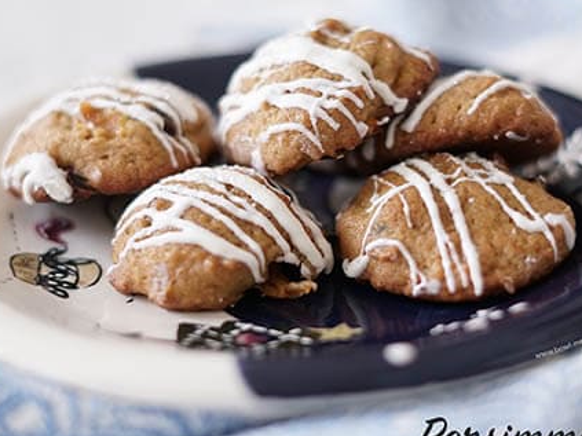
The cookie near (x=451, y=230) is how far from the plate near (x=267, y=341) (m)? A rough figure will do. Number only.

0.06

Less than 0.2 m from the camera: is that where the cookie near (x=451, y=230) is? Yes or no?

No.

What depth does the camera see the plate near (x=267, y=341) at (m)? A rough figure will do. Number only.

0.40

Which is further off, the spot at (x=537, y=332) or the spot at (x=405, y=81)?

spot at (x=405, y=81)

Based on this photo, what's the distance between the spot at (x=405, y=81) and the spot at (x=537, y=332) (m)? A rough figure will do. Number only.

0.09

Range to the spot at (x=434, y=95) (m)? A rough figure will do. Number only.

0.45

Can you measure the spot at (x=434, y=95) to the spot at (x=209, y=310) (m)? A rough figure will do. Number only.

0.09

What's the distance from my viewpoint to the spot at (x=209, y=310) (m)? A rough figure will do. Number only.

0.42

